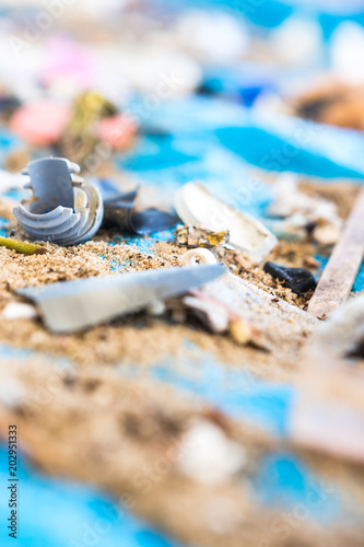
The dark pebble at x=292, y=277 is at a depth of 162 millimeters.
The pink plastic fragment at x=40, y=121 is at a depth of 245 millimeters.
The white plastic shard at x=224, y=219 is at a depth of 176 millimeters.
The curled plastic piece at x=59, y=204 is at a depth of 165 millimeters.
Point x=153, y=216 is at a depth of 181 millimeters.
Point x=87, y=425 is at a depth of 109 millimeters.
